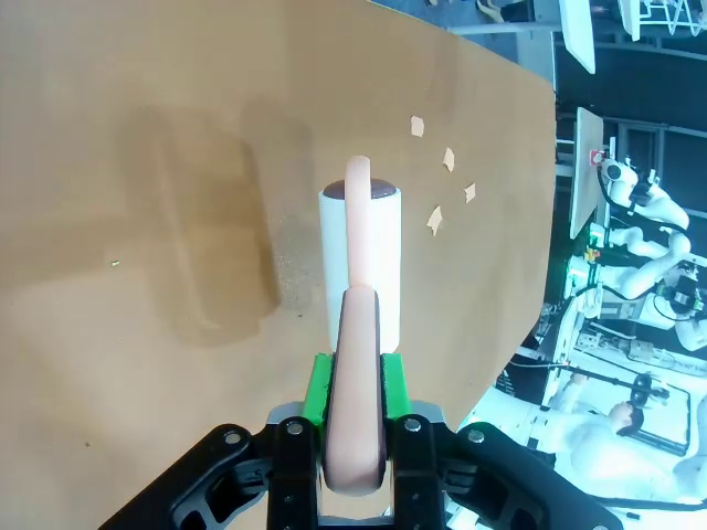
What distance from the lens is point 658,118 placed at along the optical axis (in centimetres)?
310.9

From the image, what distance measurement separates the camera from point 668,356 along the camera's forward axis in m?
3.583

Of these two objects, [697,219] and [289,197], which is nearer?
[289,197]

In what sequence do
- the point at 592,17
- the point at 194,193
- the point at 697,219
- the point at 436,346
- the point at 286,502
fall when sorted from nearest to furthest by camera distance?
the point at 286,502 < the point at 194,193 < the point at 436,346 < the point at 592,17 < the point at 697,219

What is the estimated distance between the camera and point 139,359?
20.1 centimetres

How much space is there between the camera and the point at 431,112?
1.263 ft

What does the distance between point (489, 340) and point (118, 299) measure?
0.604m

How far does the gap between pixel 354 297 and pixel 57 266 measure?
0.144 metres

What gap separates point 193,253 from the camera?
21.9 cm

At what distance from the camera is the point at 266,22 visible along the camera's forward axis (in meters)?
0.220

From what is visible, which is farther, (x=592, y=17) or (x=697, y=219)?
(x=697, y=219)

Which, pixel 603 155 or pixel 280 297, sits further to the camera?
pixel 603 155

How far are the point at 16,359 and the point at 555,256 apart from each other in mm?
1961

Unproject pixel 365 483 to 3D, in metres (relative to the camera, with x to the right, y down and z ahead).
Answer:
(0.004, 0.058, 0.100)

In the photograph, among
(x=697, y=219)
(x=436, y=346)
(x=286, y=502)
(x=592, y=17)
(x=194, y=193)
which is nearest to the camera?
(x=286, y=502)

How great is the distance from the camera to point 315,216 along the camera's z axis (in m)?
0.290

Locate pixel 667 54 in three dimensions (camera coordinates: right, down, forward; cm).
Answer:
(325.5, -223.8, 273.8)

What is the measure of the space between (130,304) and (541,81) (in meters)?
0.826

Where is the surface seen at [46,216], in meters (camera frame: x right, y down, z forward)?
(-0.144, -0.026, 0.149)

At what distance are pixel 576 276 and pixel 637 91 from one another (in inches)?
121.39

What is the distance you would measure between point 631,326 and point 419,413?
199.99 inches

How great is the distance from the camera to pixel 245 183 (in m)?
0.238

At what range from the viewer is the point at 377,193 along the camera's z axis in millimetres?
176
